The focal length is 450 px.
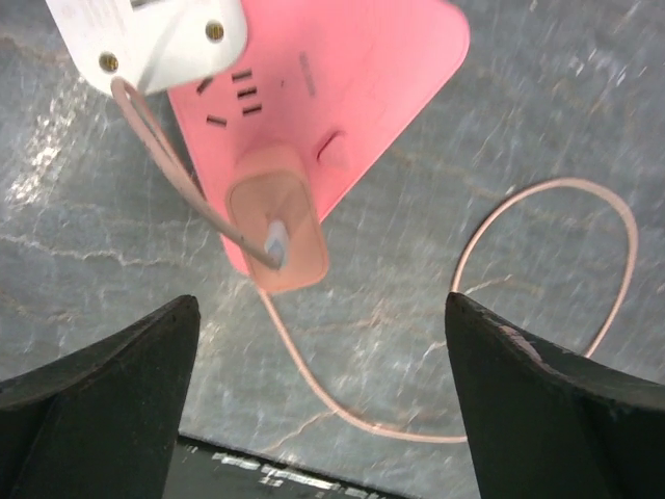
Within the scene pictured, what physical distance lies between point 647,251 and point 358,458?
246mm

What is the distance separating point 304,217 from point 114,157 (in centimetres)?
10.1

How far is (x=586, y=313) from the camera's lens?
31.6 centimetres

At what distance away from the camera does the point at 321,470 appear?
0.289 metres

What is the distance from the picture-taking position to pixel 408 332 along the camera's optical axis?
27.3 cm

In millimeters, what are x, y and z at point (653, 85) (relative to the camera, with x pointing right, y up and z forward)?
(191, 97, 268)

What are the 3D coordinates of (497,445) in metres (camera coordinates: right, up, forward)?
(0.039, -0.046, 0.105)

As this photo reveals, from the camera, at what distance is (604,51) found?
0.249 meters

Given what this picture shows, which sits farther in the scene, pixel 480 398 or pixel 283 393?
pixel 283 393

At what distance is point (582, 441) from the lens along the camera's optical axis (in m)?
0.071

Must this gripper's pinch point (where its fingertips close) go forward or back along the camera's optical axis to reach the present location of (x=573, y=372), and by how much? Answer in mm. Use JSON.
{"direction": "back", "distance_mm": 65}

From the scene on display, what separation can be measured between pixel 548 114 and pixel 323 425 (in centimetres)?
22.5

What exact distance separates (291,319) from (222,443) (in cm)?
8.6

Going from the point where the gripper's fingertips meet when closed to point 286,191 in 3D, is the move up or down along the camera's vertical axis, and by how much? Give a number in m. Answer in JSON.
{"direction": "up", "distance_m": 0.037}

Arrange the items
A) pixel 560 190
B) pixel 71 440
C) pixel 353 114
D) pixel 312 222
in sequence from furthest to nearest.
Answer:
pixel 560 190
pixel 353 114
pixel 312 222
pixel 71 440

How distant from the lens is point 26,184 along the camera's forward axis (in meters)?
0.185

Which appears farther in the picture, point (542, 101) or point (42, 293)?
point (542, 101)

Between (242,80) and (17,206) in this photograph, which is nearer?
(242,80)

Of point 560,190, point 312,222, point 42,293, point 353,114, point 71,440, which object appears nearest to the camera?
point 71,440

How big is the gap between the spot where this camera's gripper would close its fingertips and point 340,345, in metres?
0.118

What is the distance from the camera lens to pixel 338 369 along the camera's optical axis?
0.873 ft

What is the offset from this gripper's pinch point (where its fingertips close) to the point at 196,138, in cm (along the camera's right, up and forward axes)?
(-4.8, 6.1, 2.2)

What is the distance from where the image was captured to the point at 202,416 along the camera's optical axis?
24.8cm

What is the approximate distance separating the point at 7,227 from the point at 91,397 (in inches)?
5.81

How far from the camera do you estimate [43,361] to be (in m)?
0.211

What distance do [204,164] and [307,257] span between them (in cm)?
6.0

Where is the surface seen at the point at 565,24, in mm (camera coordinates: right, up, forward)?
(123, 118, 237)
